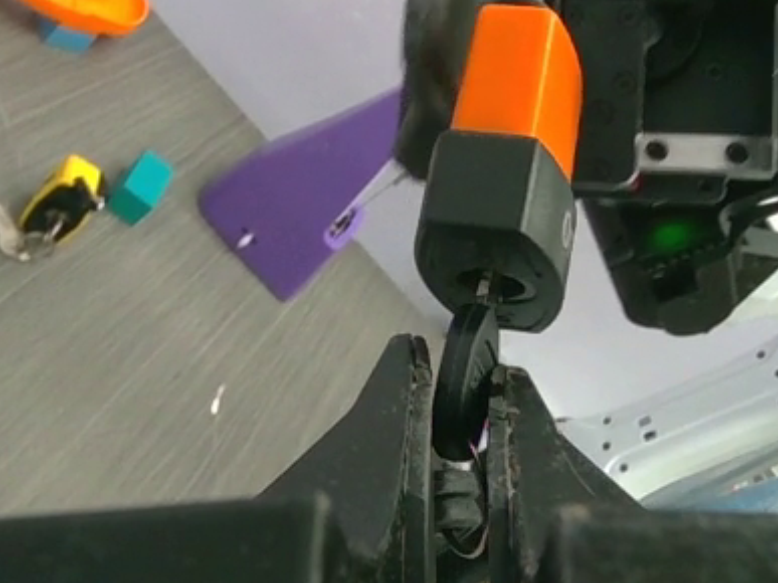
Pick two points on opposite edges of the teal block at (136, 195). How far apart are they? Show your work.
Physical size ~ 5.3 cm
Endpoints: (121, 218), (162, 159)
Size in the image = sqrt((162 - 121)**2 + (218 - 159)**2) = 72 px
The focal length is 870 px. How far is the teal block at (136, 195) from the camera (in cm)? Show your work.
Depth = focal length * physical size / size in the image = 870 * 5.3 / 72 = 64.0 cm
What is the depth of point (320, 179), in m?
0.663
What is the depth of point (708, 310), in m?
0.351
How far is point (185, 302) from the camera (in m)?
0.615
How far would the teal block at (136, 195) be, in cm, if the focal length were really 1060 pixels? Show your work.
Depth = focal length * physical size / size in the image = 1060 * 5.3 / 72 = 78.0 cm
